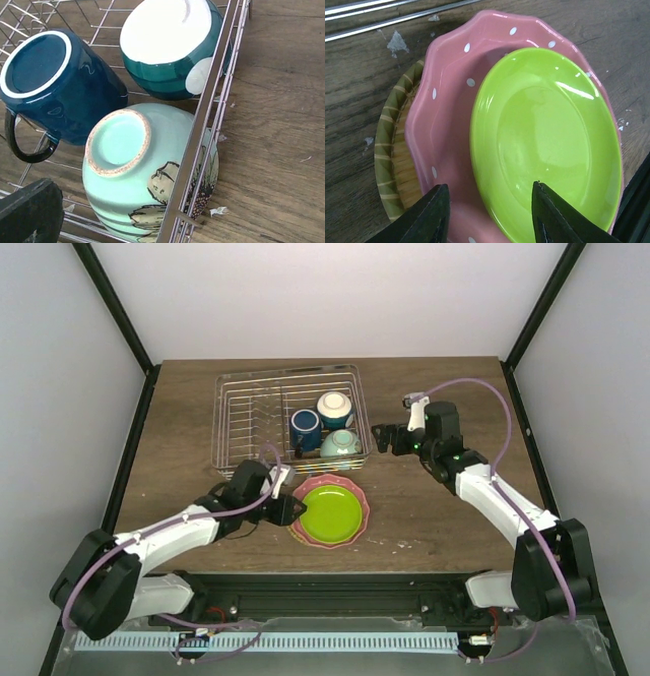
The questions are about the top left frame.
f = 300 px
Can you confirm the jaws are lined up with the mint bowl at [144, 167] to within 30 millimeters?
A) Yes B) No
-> B) No
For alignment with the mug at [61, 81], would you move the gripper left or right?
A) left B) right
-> A) left
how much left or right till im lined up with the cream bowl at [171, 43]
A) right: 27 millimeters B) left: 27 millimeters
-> B) left: 27 millimeters
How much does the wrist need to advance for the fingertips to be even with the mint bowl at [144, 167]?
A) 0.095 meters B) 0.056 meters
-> A) 0.095 meters
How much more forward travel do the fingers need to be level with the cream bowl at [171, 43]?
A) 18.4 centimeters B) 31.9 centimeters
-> A) 18.4 centimeters
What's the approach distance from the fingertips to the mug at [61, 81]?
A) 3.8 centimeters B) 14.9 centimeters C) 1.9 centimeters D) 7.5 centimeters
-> B) 14.9 centimeters
